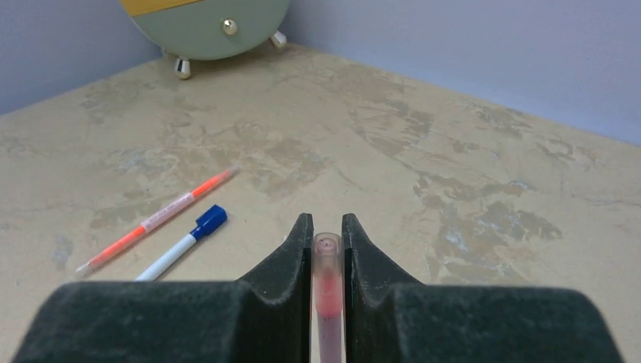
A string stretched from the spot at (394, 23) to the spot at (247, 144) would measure 290mm.
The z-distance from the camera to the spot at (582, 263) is 253mm.
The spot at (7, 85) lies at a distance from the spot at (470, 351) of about 636mm.
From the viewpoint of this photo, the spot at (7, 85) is 472mm away.
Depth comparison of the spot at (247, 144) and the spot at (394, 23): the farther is the spot at (394, 23).
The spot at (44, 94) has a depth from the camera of 503mm.
